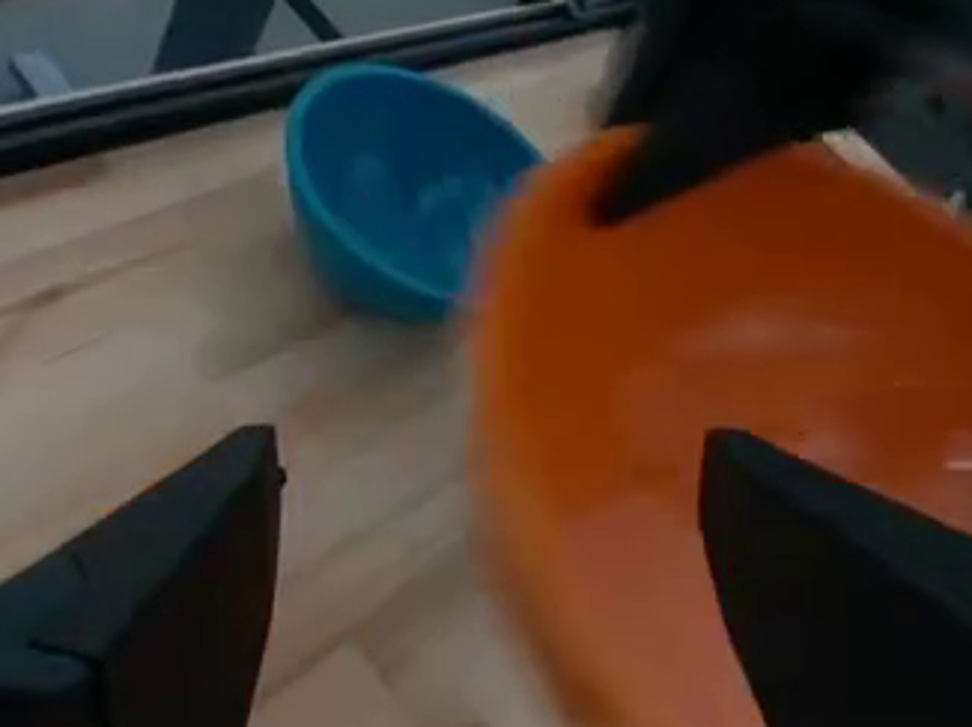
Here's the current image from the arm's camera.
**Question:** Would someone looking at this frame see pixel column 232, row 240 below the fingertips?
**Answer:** No.

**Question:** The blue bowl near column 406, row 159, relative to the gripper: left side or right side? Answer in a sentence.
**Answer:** To center on the blue bowl near column 406, row 159, the arm must translate left.

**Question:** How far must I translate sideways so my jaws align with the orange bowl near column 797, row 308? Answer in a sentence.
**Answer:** I need to move sideways to line up with the orange bowl near column 797, row 308, and the move is 10.4 centimeters to the right.

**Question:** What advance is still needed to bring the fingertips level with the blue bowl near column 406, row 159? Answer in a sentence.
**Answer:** Only counting the approach direction, the blue bowl near column 406, row 159 is forward of the fingertip plane by 41.3 centimeters.

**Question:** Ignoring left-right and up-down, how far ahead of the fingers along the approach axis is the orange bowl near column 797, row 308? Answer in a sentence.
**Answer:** The axial distance from the jaws to the orange bowl near column 797, row 308 is 18.4 centimeters.

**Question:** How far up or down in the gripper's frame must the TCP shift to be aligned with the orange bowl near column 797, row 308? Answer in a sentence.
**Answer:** The up/down move of the end effector in its own frame that lines it up with the orange bowl near column 797, row 308 is 4.5 centimeters down.

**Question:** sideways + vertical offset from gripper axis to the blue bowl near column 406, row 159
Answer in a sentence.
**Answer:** To line the gripper up with the blue bowl near column 406, row 159 in its own frame, it should move 2.1 centimeters to the left and 4.3 centimeters down.

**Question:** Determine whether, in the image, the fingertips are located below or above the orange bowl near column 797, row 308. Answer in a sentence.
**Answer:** In the image, the fingertips are below the orange bowl near column 797, row 308.

